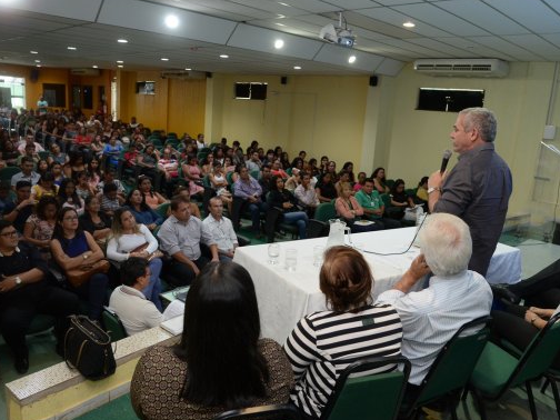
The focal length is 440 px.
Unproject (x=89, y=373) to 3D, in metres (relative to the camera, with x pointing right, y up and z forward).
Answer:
(-0.95, -0.81, 2.22)

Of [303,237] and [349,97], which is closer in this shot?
[303,237]

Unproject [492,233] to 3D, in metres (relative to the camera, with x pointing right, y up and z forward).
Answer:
(1.14, -0.13, 2.34)

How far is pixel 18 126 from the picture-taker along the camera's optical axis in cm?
1605

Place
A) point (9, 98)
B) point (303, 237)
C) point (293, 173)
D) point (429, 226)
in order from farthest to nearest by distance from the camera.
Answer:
point (9, 98)
point (293, 173)
point (303, 237)
point (429, 226)

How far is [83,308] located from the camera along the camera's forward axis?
3.59 metres

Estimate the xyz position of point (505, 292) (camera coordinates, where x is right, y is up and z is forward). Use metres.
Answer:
(1.55, -0.57, 3.02)

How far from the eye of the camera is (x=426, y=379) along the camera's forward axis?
200cm

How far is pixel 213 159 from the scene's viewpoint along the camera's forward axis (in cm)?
957

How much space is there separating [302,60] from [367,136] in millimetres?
2820

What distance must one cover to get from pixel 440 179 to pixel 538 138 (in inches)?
272

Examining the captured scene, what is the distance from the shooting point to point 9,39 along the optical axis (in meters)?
8.78

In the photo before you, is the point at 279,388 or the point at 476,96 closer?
the point at 279,388

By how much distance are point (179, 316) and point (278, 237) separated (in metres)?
4.26

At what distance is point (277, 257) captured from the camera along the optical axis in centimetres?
265

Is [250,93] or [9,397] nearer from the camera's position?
[9,397]

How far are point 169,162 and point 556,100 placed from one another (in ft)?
24.7

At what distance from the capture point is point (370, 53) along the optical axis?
8.69 metres

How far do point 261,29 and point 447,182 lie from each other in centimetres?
541

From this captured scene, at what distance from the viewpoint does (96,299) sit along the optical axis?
364cm

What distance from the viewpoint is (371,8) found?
188 inches

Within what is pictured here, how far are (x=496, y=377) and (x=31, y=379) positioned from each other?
2.38 meters

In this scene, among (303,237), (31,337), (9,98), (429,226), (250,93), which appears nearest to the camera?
(429,226)
